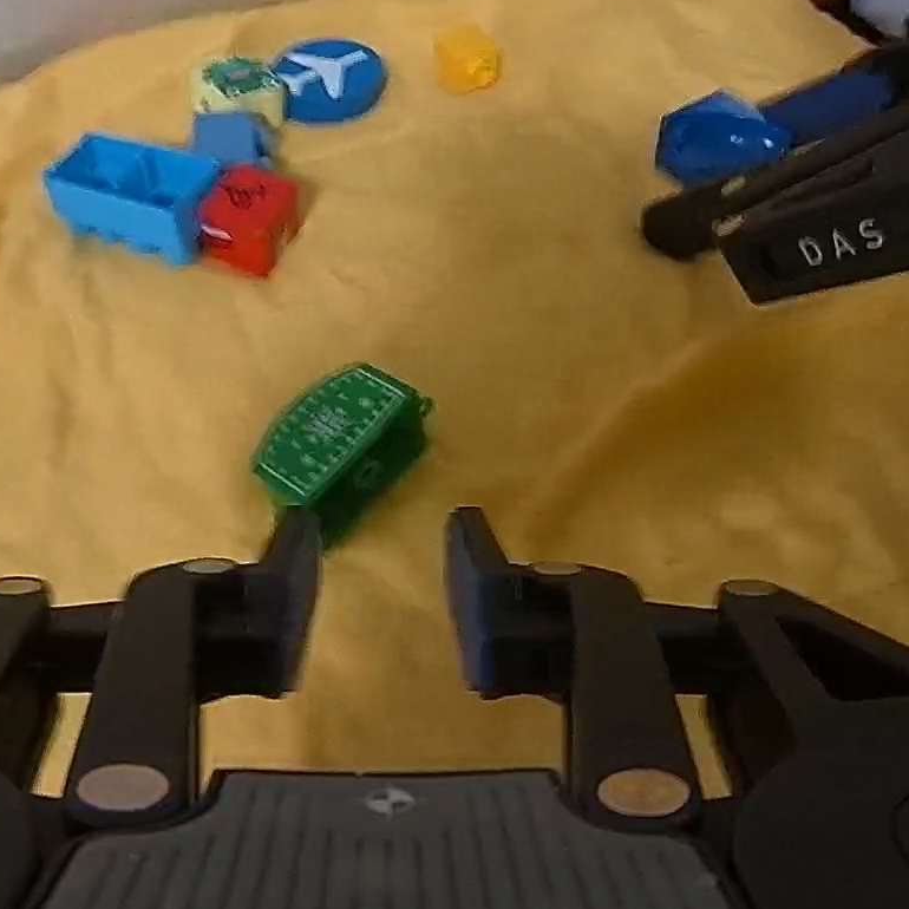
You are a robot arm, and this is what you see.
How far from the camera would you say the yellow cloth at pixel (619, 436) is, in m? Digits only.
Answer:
0.196
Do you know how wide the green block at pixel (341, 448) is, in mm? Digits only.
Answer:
37
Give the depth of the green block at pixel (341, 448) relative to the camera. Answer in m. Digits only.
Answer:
0.175
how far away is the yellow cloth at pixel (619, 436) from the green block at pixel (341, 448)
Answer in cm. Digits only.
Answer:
6.6
